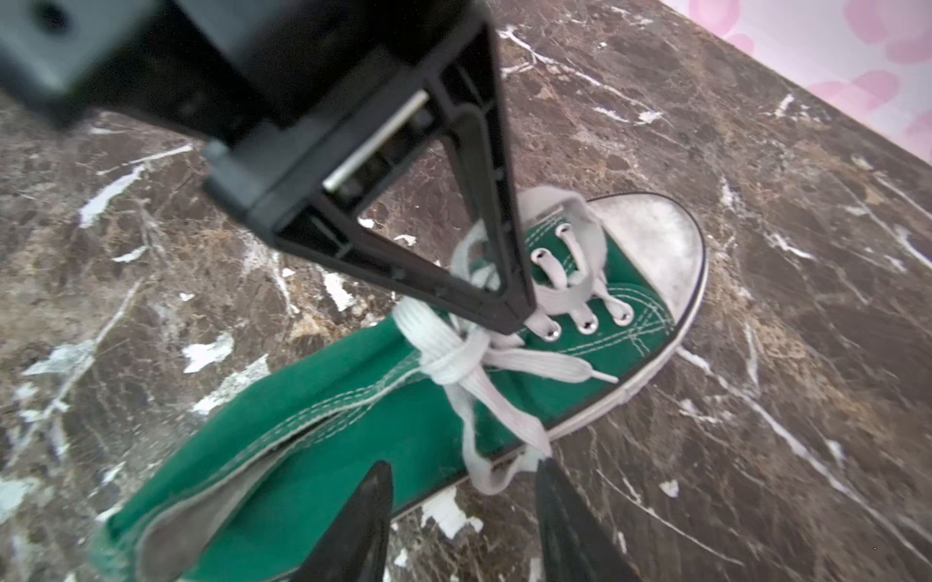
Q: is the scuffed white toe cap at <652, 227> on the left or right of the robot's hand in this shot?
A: right
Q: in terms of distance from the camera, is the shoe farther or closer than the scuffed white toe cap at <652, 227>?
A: closer
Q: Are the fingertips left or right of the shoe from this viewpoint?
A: right
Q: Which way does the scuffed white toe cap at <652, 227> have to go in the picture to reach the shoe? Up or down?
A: down
